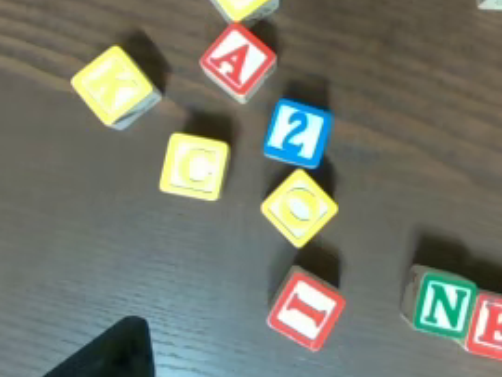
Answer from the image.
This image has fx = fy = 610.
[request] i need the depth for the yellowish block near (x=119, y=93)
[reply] approx. 30 cm
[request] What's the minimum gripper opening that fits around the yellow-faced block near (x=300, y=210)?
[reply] approx. 3 cm
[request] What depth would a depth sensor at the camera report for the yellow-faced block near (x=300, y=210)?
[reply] approx. 31 cm
